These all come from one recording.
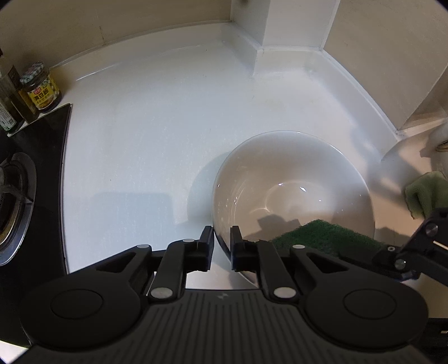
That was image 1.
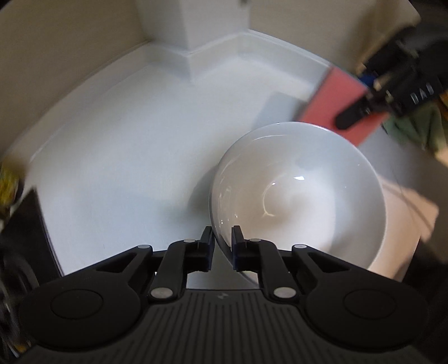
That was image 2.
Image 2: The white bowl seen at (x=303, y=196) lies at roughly 20.7 cm from the camera.
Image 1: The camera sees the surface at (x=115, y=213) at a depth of 22.4 cm.
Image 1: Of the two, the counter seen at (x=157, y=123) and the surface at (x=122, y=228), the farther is the counter seen at (x=157, y=123).
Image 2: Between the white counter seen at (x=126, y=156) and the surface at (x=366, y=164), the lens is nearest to the surface at (x=366, y=164).
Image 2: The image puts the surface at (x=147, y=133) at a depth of 28.0 cm.
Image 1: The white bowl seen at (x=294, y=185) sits 21.9 cm from the camera.
